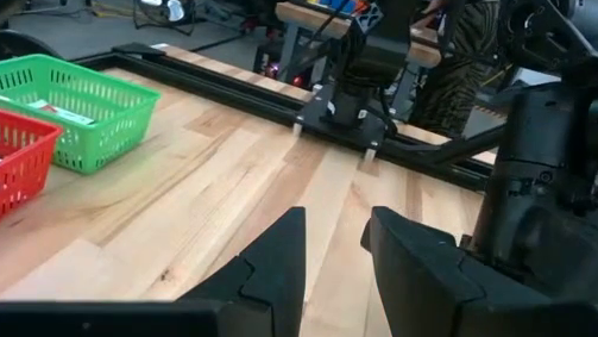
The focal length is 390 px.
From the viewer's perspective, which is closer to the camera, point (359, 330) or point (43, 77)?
point (359, 330)

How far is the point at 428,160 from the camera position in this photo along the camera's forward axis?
0.53 metres

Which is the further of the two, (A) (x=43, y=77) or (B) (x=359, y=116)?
(B) (x=359, y=116)

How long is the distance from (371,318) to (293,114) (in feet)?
1.10

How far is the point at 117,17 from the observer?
392.6cm

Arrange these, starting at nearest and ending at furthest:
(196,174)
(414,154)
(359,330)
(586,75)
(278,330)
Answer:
(278,330)
(586,75)
(359,330)
(196,174)
(414,154)

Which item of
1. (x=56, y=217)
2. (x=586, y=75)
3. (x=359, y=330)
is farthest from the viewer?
(x=56, y=217)

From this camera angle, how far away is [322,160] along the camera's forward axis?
0.50m

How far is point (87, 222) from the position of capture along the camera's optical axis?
12.05 inches

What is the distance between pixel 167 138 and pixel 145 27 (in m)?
3.81

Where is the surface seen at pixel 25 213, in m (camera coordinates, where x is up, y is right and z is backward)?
(-0.035, -0.210, -0.298)

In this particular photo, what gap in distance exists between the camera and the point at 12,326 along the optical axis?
0.04 meters

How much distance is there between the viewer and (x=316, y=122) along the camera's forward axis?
54.4 centimetres

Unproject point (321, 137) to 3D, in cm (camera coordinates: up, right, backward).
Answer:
(4.4, 3.2, -54.8)

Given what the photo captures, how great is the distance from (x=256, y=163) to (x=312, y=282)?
0.18 metres

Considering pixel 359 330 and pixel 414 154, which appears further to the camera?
pixel 414 154

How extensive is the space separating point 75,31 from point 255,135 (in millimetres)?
3486

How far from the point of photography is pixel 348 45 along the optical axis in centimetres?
48.5

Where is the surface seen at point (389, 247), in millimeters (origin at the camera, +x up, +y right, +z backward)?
(-18, 21, -89)

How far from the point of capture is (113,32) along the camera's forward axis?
3.47 metres

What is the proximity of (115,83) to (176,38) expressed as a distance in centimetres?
352.3

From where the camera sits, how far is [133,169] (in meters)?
0.38

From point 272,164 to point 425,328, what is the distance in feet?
1.28
